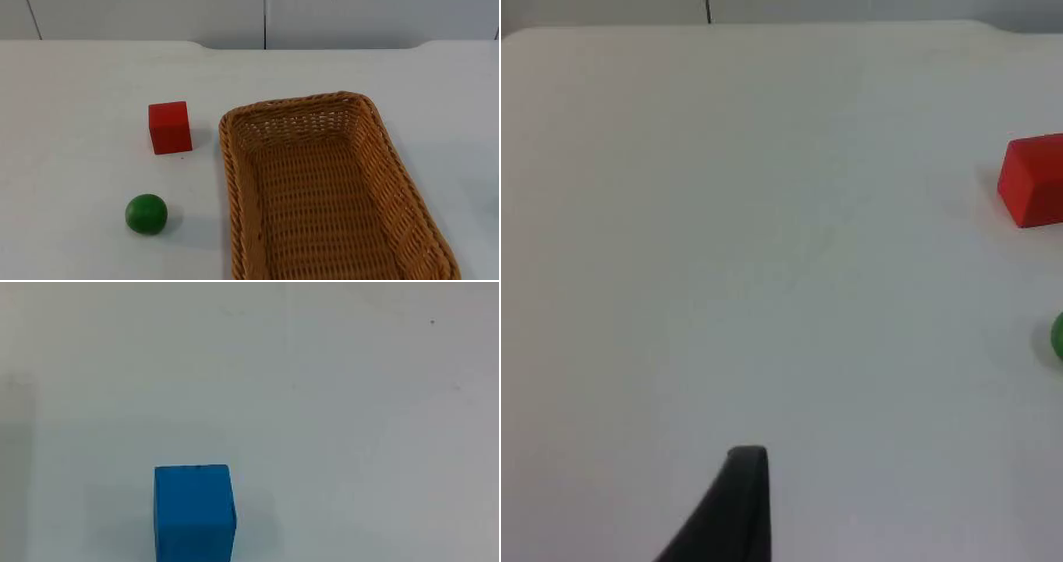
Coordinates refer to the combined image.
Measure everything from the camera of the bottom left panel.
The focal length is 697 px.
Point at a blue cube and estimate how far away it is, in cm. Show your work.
Position in the image: (194, 516)
Endpoints: (154, 516), (236, 516)
Size in the image = 236 − 154 = 82 px
Actual size ≈ 5.1 cm
Depth = focal length × actual size ÷ size in the image = 697 × 5.1 ÷ 82 = 43.3 cm
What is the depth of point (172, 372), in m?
0.60
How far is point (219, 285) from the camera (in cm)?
69.0
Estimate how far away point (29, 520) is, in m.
0.49
